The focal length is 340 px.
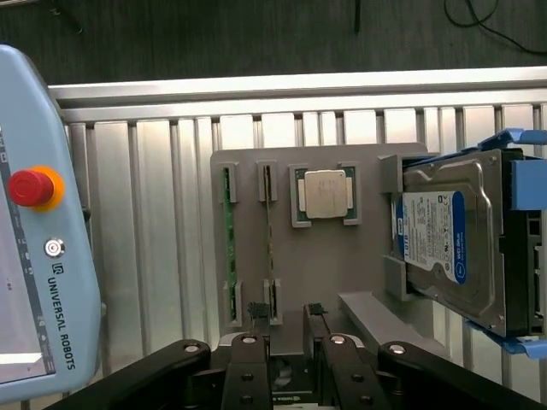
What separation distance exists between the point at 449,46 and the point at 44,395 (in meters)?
1.447

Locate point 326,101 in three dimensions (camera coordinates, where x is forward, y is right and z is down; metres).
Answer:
(0.326, 0.052, -0.104)

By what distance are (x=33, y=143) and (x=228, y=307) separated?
21.4 centimetres

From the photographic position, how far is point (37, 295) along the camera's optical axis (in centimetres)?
28.1

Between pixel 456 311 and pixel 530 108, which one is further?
pixel 530 108

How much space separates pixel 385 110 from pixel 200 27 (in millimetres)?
1048

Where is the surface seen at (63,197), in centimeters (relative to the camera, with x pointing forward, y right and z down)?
(27.4, -17.2, -0.9)

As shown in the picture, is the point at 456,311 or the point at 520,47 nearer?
the point at 456,311

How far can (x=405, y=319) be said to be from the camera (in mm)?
327

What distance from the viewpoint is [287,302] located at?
32.0 cm

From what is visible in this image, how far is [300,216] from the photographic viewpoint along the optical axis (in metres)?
0.309

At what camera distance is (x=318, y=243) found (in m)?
0.320

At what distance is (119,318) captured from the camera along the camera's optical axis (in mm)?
322

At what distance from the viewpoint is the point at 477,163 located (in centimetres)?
19.0

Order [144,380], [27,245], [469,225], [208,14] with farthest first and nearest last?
[208,14], [27,245], [469,225], [144,380]

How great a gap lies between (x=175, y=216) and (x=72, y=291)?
0.349 feet

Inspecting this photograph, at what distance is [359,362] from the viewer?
92mm
